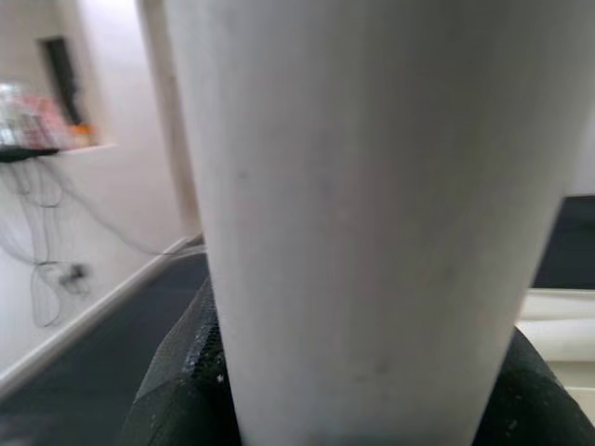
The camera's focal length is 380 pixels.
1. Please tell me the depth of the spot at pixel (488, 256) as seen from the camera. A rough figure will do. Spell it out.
two inches
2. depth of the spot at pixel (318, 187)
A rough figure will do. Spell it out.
two inches
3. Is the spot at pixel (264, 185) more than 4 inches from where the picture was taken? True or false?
false
